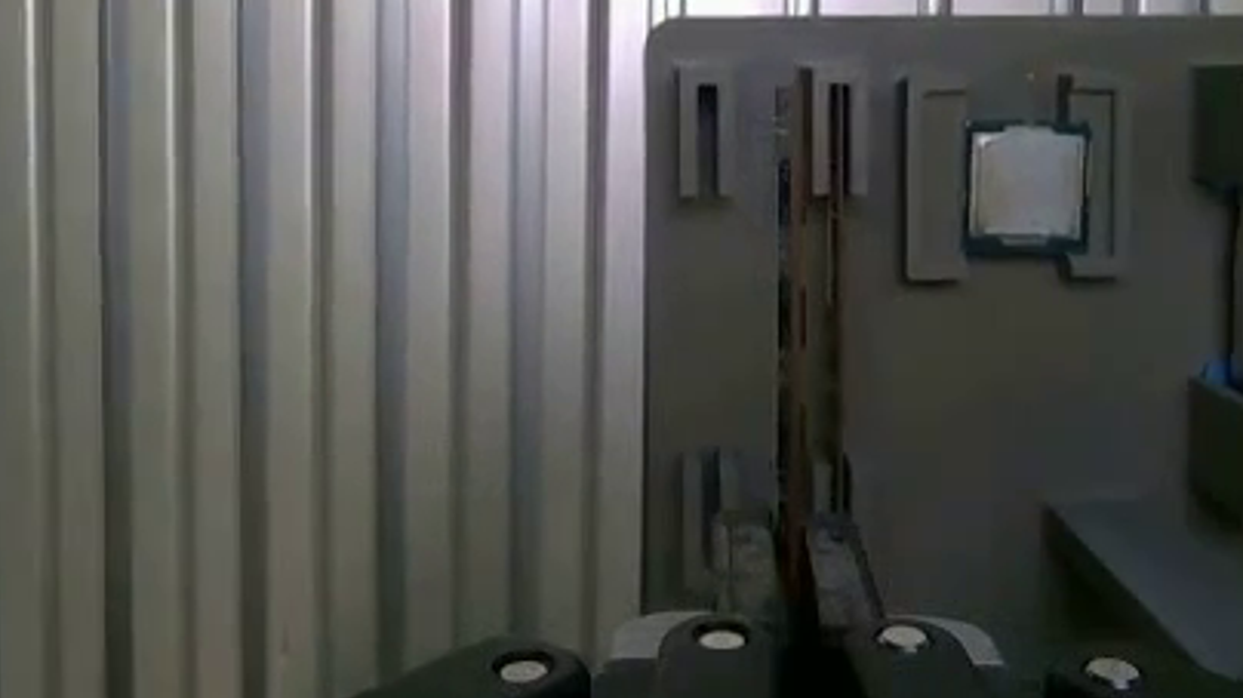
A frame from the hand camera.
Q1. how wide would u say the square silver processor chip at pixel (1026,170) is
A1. 3.3 centimeters

